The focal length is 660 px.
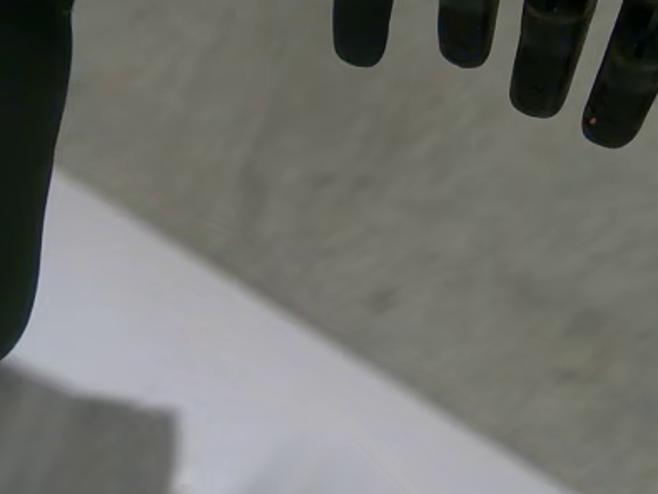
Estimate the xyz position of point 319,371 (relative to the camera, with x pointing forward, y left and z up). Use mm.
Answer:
(639, 9, -122)

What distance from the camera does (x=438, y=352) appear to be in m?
0.679

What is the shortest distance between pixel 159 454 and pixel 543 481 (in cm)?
40.9

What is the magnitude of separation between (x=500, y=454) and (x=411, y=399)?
10.5 cm

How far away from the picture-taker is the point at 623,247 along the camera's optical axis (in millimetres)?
608

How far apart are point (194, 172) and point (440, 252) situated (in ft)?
0.923

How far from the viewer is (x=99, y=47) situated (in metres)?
0.740

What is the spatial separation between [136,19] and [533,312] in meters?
0.517

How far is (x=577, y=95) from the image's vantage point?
0.599 m

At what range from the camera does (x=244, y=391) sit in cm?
54.6

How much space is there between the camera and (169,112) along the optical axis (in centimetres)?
72.8

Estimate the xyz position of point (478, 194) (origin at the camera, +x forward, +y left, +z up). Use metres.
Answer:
(0.642, -0.145, 0.050)

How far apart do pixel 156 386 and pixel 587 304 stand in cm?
40.4

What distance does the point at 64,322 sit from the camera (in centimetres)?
51.9

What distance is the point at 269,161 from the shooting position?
0.702 metres

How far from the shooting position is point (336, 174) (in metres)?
0.682

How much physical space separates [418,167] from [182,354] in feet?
0.948

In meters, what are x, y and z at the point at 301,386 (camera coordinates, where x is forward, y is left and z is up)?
(0.597, 0.025, -0.128)
